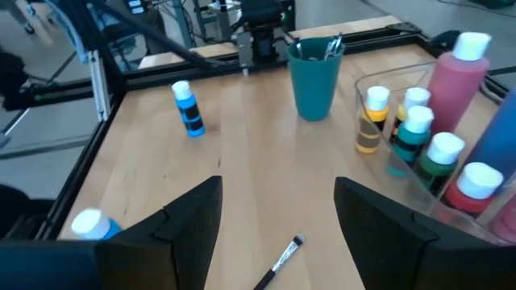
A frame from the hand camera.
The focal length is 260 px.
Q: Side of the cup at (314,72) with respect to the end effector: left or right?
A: right
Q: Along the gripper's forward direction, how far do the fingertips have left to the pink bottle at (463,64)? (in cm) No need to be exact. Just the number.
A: 21
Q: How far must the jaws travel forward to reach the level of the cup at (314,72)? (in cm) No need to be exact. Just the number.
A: 31
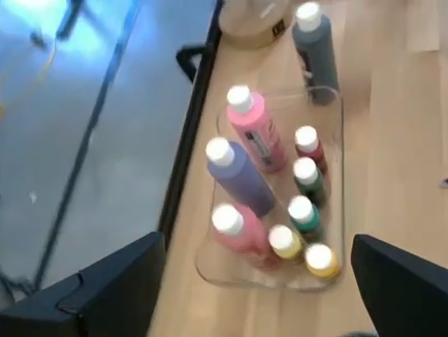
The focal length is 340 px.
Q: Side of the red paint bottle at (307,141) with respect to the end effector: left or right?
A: right
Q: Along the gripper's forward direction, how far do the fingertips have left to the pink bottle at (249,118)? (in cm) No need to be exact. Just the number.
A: 31
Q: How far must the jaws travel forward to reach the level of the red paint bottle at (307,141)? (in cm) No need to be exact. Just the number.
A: 31
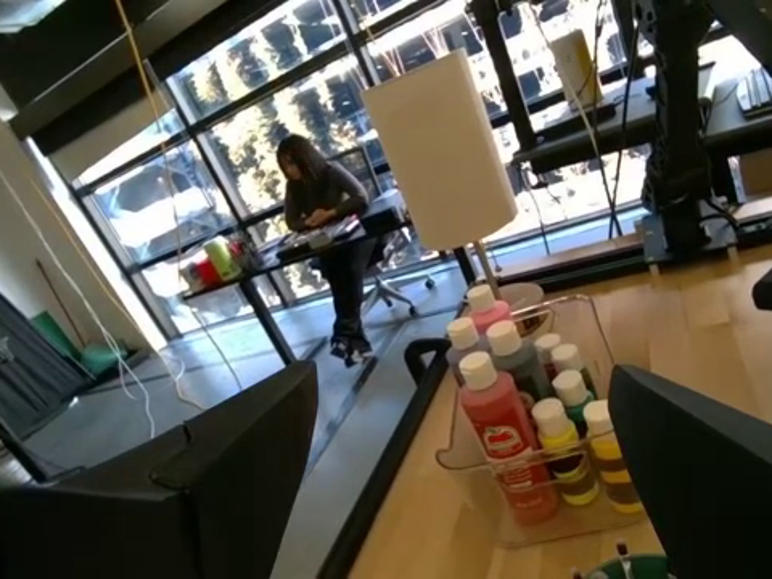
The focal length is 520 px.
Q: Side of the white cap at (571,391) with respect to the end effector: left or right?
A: right
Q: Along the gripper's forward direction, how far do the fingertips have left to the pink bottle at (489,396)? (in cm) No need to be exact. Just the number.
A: 28
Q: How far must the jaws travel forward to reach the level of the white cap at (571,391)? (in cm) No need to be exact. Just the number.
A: 31
